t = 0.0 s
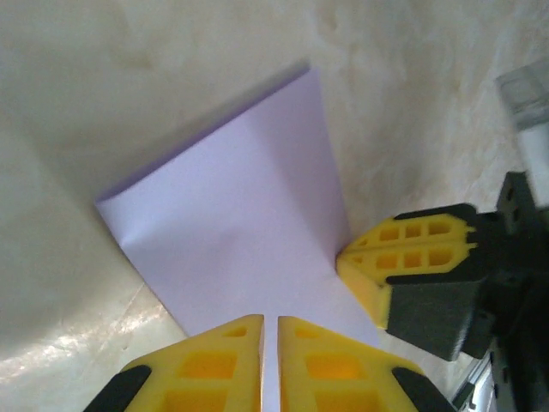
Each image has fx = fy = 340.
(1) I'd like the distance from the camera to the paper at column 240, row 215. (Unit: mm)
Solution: 129
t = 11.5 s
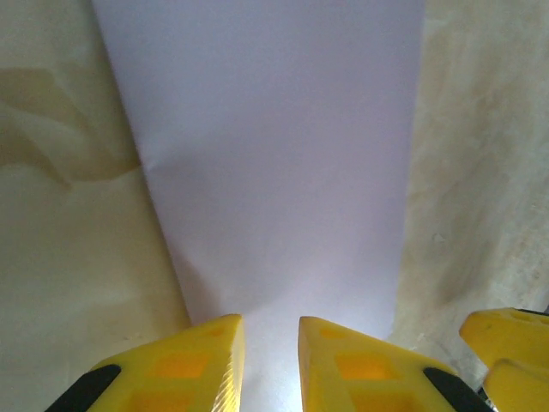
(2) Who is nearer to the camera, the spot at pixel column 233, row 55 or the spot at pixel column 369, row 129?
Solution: spot at pixel column 233, row 55
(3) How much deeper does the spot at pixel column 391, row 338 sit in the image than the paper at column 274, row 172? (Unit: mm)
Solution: 89
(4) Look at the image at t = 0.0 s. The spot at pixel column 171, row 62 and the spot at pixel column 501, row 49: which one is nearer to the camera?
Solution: spot at pixel column 171, row 62
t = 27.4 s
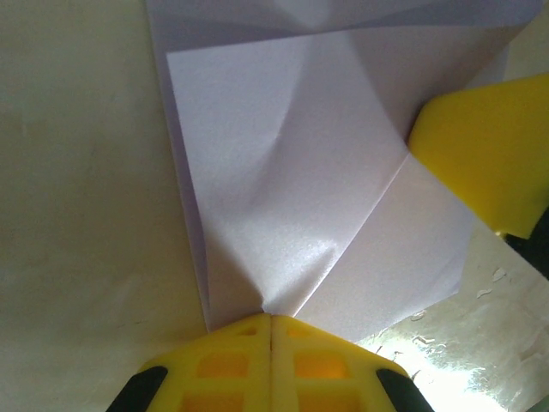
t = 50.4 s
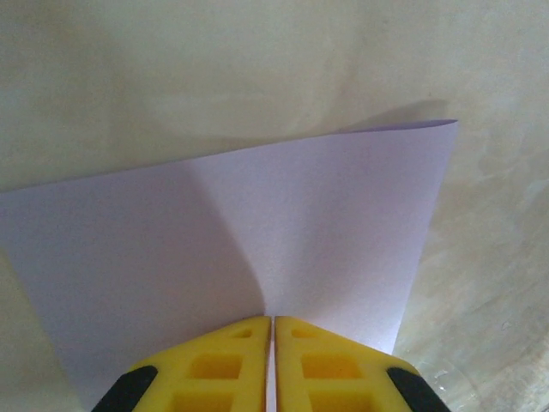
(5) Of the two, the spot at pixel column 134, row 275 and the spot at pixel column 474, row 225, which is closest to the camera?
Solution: spot at pixel column 134, row 275
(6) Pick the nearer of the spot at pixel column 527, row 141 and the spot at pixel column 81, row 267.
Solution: spot at pixel column 81, row 267
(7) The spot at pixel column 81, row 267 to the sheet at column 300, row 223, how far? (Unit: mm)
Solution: 46
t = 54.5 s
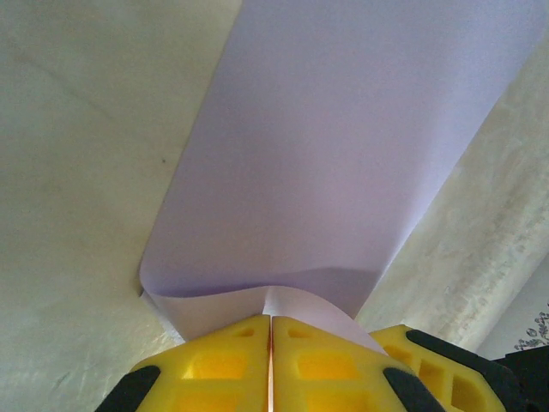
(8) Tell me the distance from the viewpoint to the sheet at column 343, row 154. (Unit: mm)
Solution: 82
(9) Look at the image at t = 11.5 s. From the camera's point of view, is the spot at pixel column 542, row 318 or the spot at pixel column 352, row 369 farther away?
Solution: spot at pixel column 542, row 318
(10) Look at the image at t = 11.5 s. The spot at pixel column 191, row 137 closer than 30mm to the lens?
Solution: nope
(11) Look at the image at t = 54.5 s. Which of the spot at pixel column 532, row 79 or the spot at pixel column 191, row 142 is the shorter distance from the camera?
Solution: spot at pixel column 191, row 142
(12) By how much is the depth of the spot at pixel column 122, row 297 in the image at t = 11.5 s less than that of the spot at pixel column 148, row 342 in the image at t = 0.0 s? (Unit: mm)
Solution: 36
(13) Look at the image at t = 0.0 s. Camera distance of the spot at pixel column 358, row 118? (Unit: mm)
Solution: 168
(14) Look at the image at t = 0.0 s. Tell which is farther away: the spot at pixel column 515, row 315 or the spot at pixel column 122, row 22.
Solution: spot at pixel column 515, row 315
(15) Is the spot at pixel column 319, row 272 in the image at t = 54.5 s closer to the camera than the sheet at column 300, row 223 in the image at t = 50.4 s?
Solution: nope
